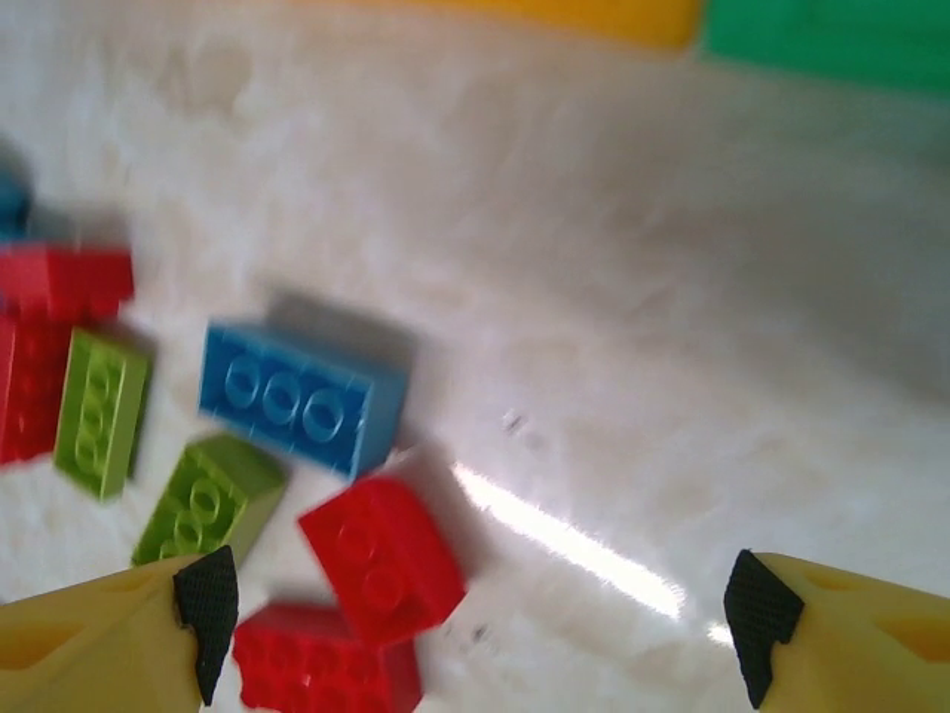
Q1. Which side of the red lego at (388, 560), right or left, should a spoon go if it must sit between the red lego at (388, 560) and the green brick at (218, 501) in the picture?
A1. Left.

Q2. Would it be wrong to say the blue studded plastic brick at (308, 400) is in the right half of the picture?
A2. Yes.

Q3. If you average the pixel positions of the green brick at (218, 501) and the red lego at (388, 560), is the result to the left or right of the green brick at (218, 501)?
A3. Right.

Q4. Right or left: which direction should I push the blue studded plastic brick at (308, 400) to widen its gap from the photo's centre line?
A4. Left.

